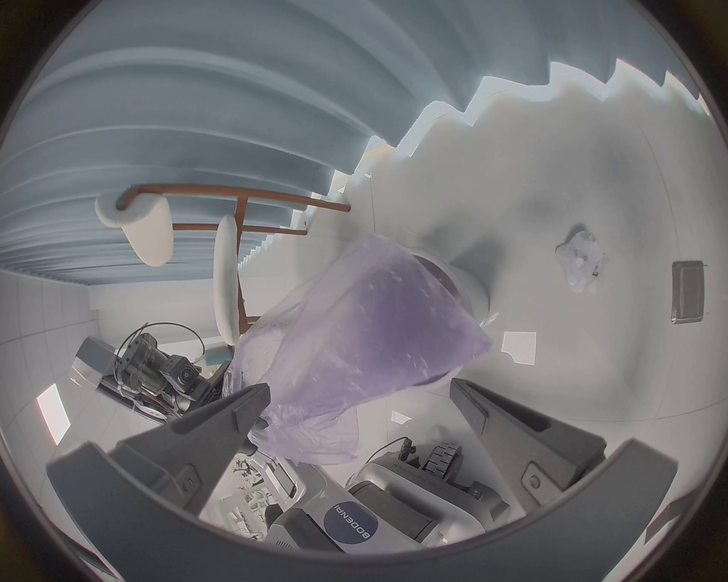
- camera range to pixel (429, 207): 50 centimetres
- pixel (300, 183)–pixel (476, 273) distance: 67 centimetres
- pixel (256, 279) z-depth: 169 centimetres
